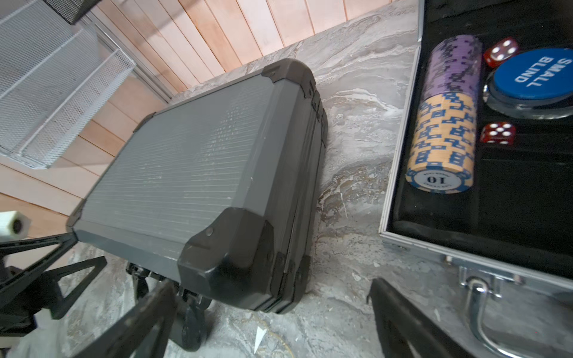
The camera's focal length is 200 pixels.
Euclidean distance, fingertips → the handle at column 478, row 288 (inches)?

5in

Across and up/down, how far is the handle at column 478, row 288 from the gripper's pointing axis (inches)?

right 5in, down 1in

